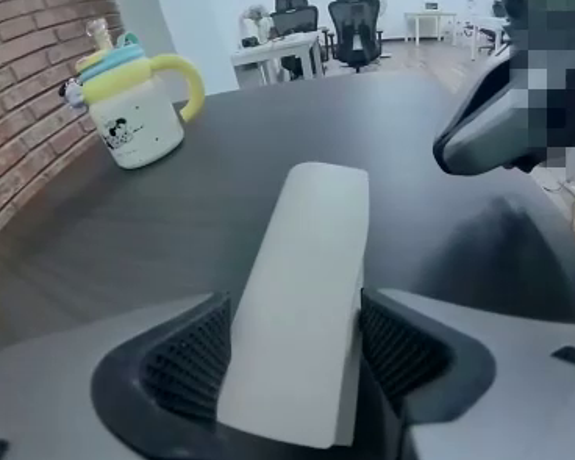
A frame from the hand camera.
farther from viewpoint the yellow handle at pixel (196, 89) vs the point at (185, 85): the point at (185, 85)
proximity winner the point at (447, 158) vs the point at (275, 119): the point at (447, 158)
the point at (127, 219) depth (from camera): 0.227 meters
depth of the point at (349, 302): 0.102 meters
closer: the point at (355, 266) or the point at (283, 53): the point at (355, 266)
